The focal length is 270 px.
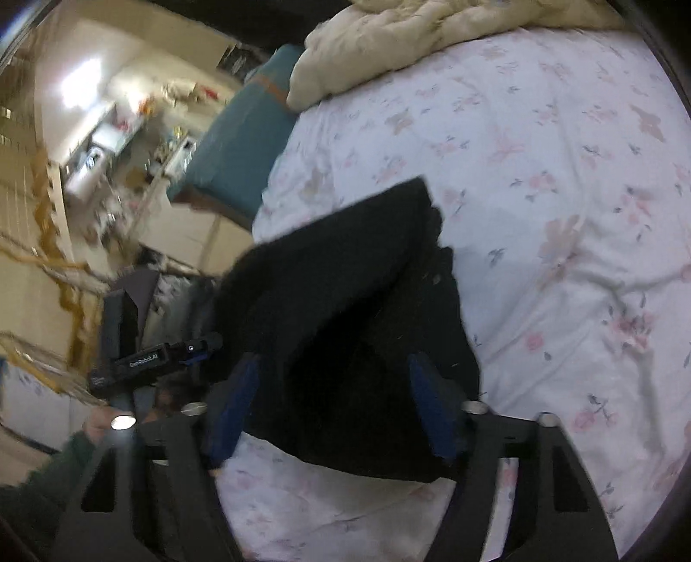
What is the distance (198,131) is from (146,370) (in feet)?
9.788

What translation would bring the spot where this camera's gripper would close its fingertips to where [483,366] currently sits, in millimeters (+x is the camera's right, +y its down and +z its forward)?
(122, 30, 61)

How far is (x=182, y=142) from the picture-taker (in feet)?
7.049

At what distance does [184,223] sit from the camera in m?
2.186

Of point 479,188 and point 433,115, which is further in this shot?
point 433,115

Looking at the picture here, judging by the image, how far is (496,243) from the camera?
216 millimetres

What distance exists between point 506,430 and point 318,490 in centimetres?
26.6

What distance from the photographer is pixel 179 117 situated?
6.678ft

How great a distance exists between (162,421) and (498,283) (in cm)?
25.0

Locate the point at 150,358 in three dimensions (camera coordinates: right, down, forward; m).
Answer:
(-0.177, 0.068, 0.199)

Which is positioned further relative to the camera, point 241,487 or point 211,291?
point 211,291

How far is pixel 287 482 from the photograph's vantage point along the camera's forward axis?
26.4 cm

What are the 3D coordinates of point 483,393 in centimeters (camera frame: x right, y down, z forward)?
(12.2, 8.7, 18.1)

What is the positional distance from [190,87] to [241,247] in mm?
1982

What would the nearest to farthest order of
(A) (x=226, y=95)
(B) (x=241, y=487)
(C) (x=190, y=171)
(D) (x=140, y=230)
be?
1. (B) (x=241, y=487)
2. (C) (x=190, y=171)
3. (D) (x=140, y=230)
4. (A) (x=226, y=95)

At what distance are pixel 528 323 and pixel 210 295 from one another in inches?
20.00

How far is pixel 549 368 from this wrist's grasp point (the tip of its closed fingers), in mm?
169

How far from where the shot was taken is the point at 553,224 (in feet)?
0.579

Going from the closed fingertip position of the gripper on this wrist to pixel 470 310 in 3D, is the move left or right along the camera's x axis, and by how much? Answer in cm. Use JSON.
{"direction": "right", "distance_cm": 12.0}

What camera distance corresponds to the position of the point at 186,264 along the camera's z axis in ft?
7.163

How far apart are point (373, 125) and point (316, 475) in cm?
54.1

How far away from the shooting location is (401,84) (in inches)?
16.32

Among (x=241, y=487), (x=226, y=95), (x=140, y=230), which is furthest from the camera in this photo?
(x=226, y=95)

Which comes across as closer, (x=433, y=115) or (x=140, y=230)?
(x=433, y=115)

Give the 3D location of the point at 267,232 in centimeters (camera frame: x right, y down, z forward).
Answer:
(-13.0, -10.2, 47.9)

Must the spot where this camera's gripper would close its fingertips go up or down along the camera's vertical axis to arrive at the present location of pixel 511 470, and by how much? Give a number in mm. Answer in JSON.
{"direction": "down", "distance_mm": 107}

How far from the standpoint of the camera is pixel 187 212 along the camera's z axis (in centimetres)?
221.1
